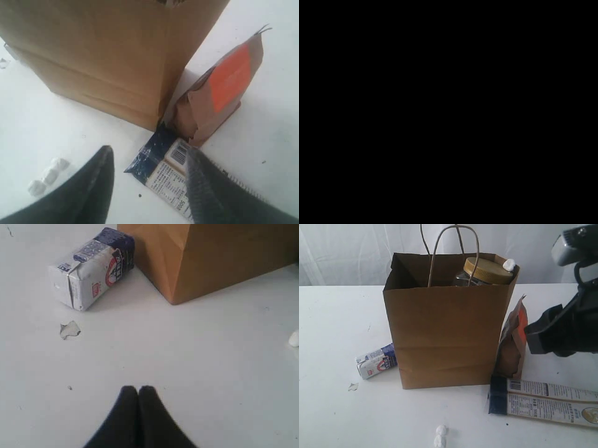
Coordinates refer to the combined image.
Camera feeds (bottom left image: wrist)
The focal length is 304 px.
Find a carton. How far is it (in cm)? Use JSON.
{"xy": [92, 274], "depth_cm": 30.7}
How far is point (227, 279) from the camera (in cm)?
36.5
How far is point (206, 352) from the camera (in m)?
0.30
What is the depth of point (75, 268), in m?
0.30
